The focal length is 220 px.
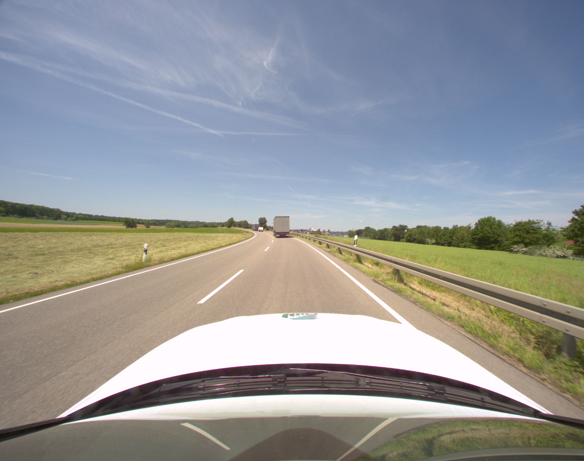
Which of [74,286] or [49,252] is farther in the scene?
[49,252]

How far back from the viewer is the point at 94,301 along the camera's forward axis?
202 inches

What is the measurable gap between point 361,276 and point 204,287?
15.6ft

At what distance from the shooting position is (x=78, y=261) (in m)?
16.8

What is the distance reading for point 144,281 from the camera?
279 inches

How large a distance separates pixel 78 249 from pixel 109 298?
24059mm

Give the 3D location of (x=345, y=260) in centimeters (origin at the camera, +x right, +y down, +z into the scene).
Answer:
(265, 147, 1072)

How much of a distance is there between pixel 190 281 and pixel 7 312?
3.42 m

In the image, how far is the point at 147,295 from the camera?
5520mm

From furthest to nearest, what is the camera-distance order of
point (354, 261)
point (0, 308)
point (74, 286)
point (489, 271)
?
point (489, 271)
point (354, 261)
point (74, 286)
point (0, 308)

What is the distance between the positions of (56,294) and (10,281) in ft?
27.7

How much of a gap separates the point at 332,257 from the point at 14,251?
28342 mm

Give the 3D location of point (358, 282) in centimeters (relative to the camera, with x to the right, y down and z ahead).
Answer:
(191, 147, 622)

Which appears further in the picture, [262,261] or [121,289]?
[262,261]

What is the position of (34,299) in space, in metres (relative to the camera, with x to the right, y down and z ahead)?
(-6.10, 1.62, 5.36)

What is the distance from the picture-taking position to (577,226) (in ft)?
139

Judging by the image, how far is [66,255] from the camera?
63.0ft

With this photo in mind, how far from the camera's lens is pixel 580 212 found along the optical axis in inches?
1691

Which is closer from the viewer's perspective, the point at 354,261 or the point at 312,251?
the point at 354,261

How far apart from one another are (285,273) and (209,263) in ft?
16.4

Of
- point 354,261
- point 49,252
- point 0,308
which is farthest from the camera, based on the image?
point 49,252

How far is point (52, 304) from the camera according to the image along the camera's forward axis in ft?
16.4

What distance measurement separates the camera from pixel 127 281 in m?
7.29
